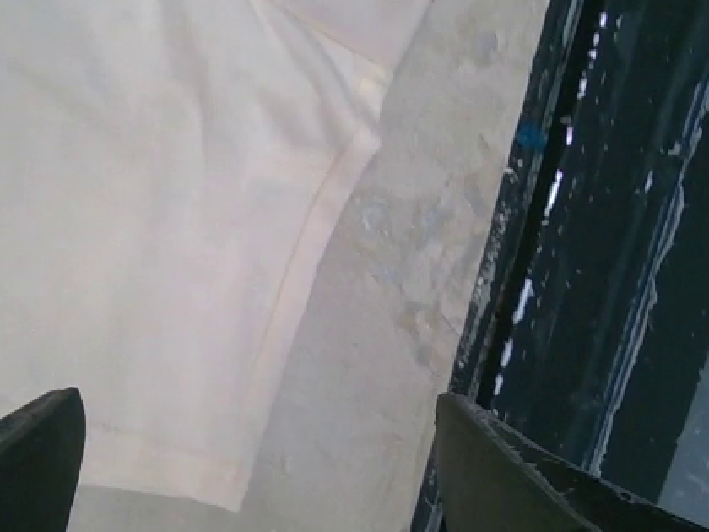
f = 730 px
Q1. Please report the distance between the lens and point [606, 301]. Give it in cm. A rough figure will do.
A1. about 33 centimeters

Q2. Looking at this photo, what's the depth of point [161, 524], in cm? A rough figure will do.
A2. about 26 centimeters

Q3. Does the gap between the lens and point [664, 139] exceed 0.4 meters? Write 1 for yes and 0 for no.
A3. 0

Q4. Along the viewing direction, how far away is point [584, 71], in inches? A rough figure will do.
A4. about 12 inches

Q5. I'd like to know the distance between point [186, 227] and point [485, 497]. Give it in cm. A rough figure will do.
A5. about 16 centimeters

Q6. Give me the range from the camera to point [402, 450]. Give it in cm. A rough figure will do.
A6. about 30 centimeters

